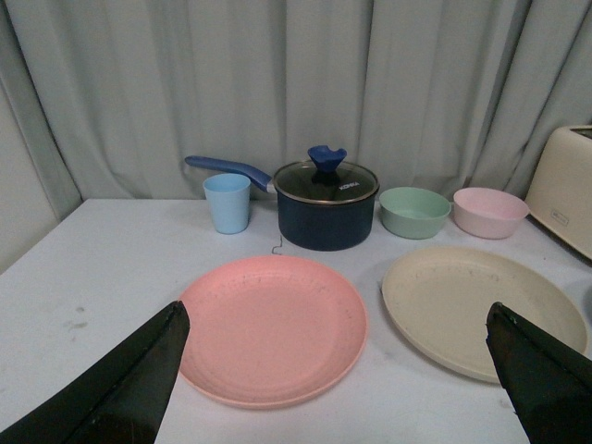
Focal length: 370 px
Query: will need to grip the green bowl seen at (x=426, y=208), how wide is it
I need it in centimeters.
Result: ~11.1 centimeters
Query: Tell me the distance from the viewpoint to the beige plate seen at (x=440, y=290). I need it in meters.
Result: ~0.492 meters
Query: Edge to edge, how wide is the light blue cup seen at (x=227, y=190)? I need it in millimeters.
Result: ~62 millimeters
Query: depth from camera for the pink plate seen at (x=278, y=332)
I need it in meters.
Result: ~0.432 meters
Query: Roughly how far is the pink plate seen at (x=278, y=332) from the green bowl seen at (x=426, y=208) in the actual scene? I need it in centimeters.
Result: ~37.8 centimeters
